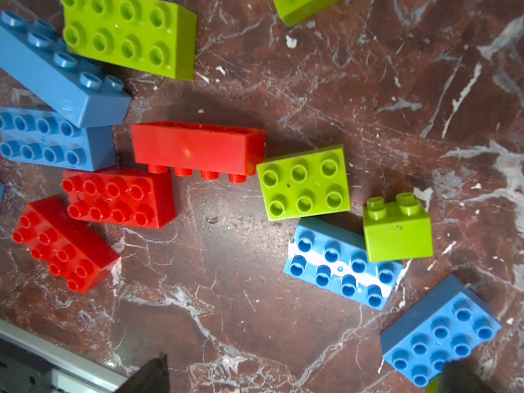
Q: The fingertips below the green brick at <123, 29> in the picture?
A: yes
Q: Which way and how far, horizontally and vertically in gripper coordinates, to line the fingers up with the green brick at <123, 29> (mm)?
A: left 88 millimeters; up 101 millimeters
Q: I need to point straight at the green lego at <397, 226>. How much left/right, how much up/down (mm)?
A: right 50 millimeters; up 19 millimeters
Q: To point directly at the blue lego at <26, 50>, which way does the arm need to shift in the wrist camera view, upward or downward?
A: up
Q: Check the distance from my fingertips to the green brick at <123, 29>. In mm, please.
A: 172 millimeters
